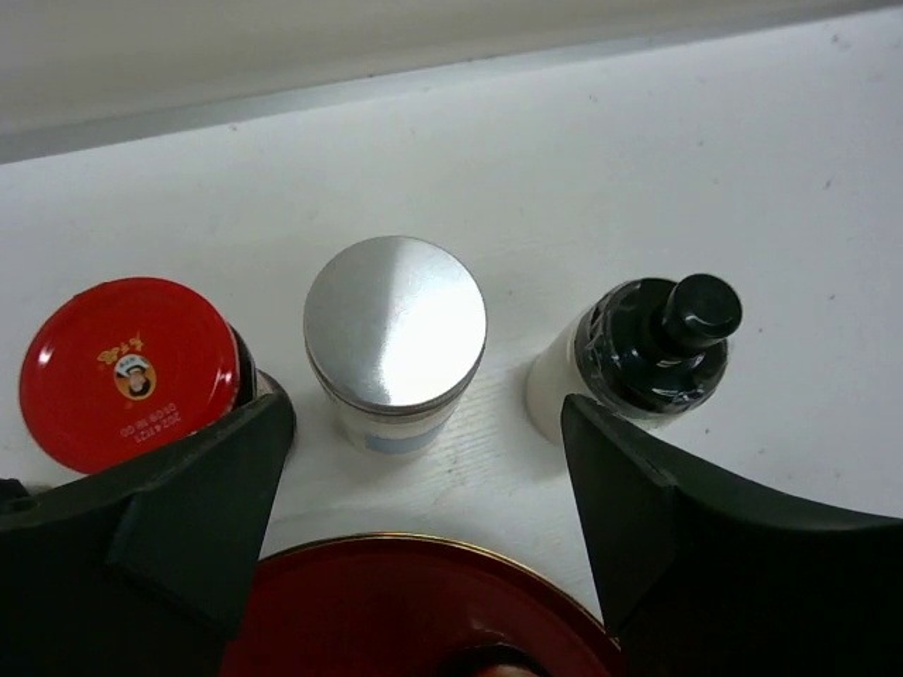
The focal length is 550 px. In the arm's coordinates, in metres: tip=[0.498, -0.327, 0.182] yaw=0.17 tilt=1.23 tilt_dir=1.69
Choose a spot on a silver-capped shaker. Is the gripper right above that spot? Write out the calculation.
Silver-capped shaker: at (397, 323)
Where the gripper would land: (417, 424)
Gap right in the image ~ -0.007 m
Gap up in the image ~ 0.030 m
Image right, in the arm's axes = (cos(yaw), sin(yaw)) = (cos(0.17), sin(0.17)) = (0.986, 0.169)
Image up, in the arm's axes = (-sin(yaw), cos(yaw)) = (-0.169, 0.986)
Move = gap right * image right + gap up * image up = -0.007 * (0.986, 0.169) + 0.030 * (-0.169, 0.986) = (-0.012, 0.028) m
New position = tip + move = (0.498, -0.327) + (-0.012, 0.028) = (0.486, -0.299) m
Length of the move = sqrt((-0.012)**2 + 0.028**2) = 0.030 m
Lined up (within 0.02 m)? 0.030 >= 0.02, so no
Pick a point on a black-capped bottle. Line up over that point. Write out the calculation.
Black-capped bottle: at (649, 353)
Where the gripper would land: (417, 424)
Gap right in the image ~ 0.090 m
Gap up in the image ~ 0.033 m
Image right, in the arm's axes = (cos(yaw), sin(yaw)) = (cos(0.17), sin(0.17)) = (0.986, 0.169)
Image up, in the arm's axes = (-sin(yaw), cos(yaw)) = (-0.169, 0.986)
Move = gap right * image right + gap up * image up = 0.090 * (0.986, 0.169) + 0.033 * (-0.169, 0.986) = (0.083, 0.048) m
New position = tip + move = (0.498, -0.327) + (0.083, 0.048) = (0.581, -0.279) m
Length of the move = sqrt(0.083**2 + 0.048**2) = 0.096 m
Lined up already (within 0.02 m)? 0.096 >= 0.02, so no
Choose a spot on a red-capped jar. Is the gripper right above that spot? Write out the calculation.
Red-capped jar: at (127, 370)
Where the gripper would land: (417, 424)
Gap right in the image ~ -0.091 m
Gap up in the image ~ 0.018 m
Image right, in the arm's axes = (cos(yaw), sin(yaw)) = (cos(0.17), sin(0.17)) = (0.986, 0.169)
Image up, in the arm's axes = (-sin(yaw), cos(yaw)) = (-0.169, 0.986)
Move = gap right * image right + gap up * image up = -0.091 * (0.986, 0.169) + 0.018 * (-0.169, 0.986) = (-0.093, 0.002) m
New position = tip + move = (0.498, -0.327) + (-0.093, 0.002) = (0.405, -0.325) m
Length of the move = sqrt((-0.093)**2 + 0.002**2) = 0.093 m
Lined up (within 0.02 m)? 0.093 >= 0.02, so no
